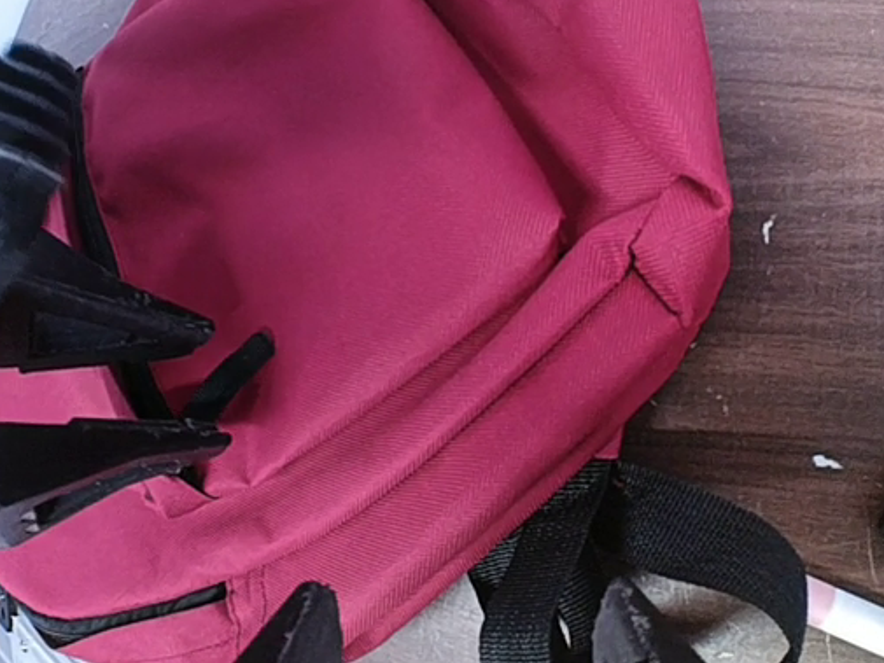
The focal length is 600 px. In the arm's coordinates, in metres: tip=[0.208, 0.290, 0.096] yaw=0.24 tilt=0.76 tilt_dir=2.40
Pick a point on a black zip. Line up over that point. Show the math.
Black zip: at (58, 632)
Going straight down, the gripper lands at: (558, 549)
Gap right in the picture ≈ -0.211 m
Gap up in the picture ≈ -0.072 m
Picture right, in the arm's axes = (cos(yaw), sin(yaw)) = (cos(0.24), sin(0.24)) = (0.971, 0.238)
Picture up, in the arm's axes = (-sin(yaw), cos(yaw)) = (-0.238, 0.971)
Move = gap right × picture right + gap up × picture up = -0.211 × (0.971, 0.238) + (-0.072) × (-0.238, 0.971) = (-0.188, -0.120) m
New position = tip + move = (0.208, 0.290) + (-0.188, -0.120) = (0.020, 0.170) m
Distance to move = √((-0.188)² + (-0.120)²) = 0.223 m
Lined up to begin with (within 0.02 m)? 0.223 ≥ 0.02, so no
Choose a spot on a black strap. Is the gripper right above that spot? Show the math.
Black strap: at (653, 522)
Going straight down, the gripper lands at: (558, 549)
Gap right in the picture ≈ 0.022 m
Gap up in the picture ≈ 0.005 m
Picture right, in the arm's axes = (cos(yaw), sin(yaw)) = (cos(0.24), sin(0.24)) = (0.971, 0.238)
Picture up, in the arm's axes = (-sin(yaw), cos(yaw)) = (-0.238, 0.971)
Move = gap right × picture right + gap up × picture up = 0.022 × (0.971, 0.238) + 0.005 × (-0.238, 0.971) = (0.020, 0.010) m
New position = tip + move = (0.208, 0.290) + (0.020, 0.010) = (0.228, 0.300) m
Distance to move = √(0.020² + 0.010²) = 0.022 m
Lined up (within 0.02 m)? 0.022 ≥ 0.02, so no
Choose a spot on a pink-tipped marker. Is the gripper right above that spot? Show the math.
Pink-tipped marker: at (841, 614)
Going straight down, the gripper lands at: (558, 549)
Gap right in the picture ≈ 0.073 m
Gap up in the picture ≈ -0.029 m
Picture right, in the arm's axes = (cos(yaw), sin(yaw)) = (cos(0.24), sin(0.24)) = (0.971, 0.238)
Picture up, in the arm's axes = (-sin(yaw), cos(yaw)) = (-0.238, 0.971)
Move = gap right × picture right + gap up × picture up = 0.073 × (0.971, 0.238) + (-0.029) × (-0.238, 0.971) = (0.078, -0.011) m
New position = tip + move = (0.208, 0.290) + (0.078, -0.011) = (0.286, 0.279) m
Distance to move = √(0.078² + (-0.011)²) = 0.079 m
Lined up (within 0.02 m)? 0.079 ≥ 0.02, so no
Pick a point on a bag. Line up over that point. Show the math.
Bag: at (401, 130)
Going straight down, the gripper lands at: (558, 549)
Gap right in the picture ≈ -0.037 m
Gap up in the picture ≈ 0.112 m
Picture right, in the arm's axes = (cos(yaw), sin(yaw)) = (cos(0.24), sin(0.24)) = (0.971, 0.238)
Picture up, in the arm's axes = (-sin(yaw), cos(yaw)) = (-0.238, 0.971)
Move = gap right × picture right + gap up × picture up = -0.037 × (0.971, 0.238) + 0.112 × (-0.238, 0.971) = (-0.063, 0.100) m
New position = tip + move = (0.208, 0.290) + (-0.063, 0.100) = (0.145, 0.390) m
Distance to move = √((-0.063)² + 0.100²) = 0.118 m
Lined up to begin with (within 0.02 m)? 0.118 ≥ 0.02, so no
